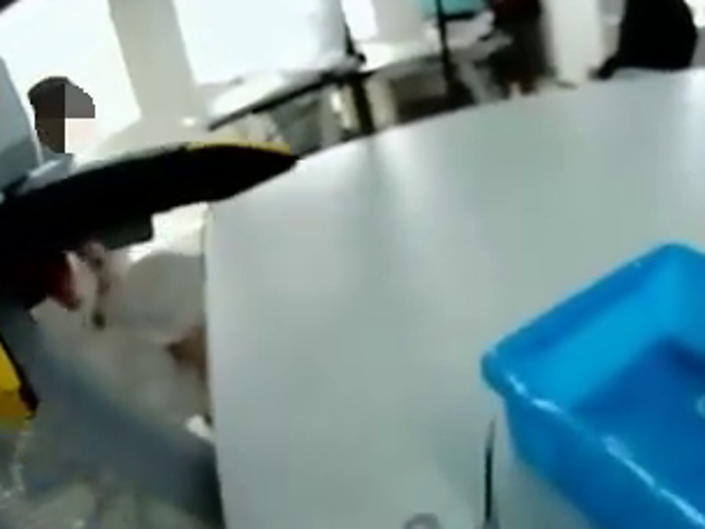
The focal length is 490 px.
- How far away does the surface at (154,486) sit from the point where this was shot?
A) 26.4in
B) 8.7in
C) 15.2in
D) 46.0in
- B) 8.7in
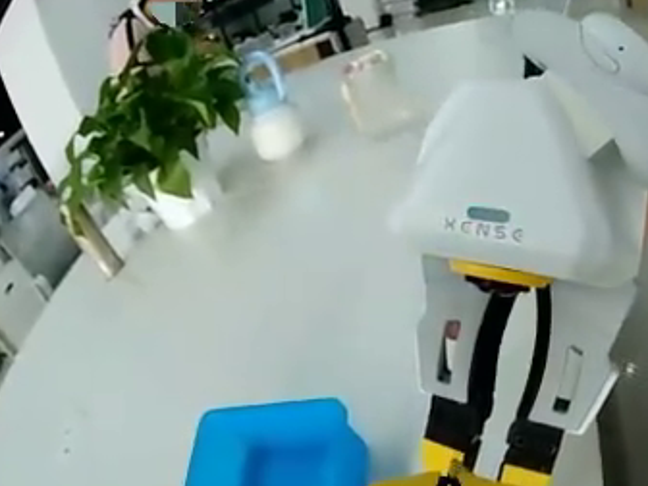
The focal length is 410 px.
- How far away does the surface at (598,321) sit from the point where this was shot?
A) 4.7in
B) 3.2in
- A) 4.7in
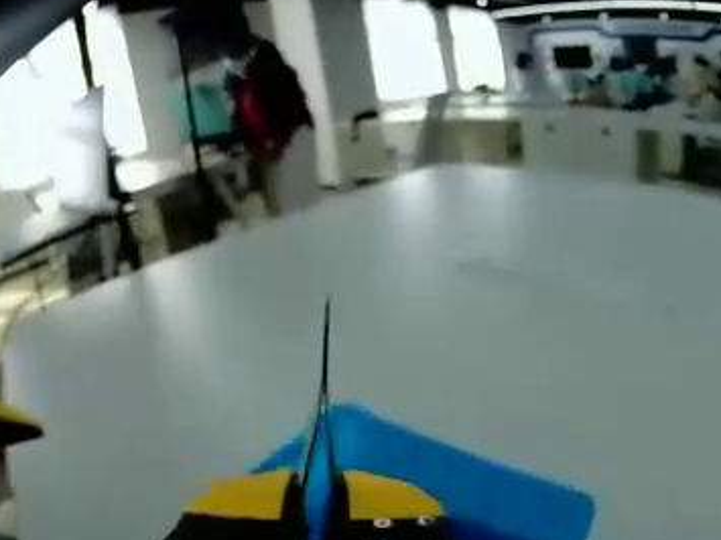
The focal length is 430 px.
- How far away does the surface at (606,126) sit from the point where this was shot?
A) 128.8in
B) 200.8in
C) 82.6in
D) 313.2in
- C) 82.6in
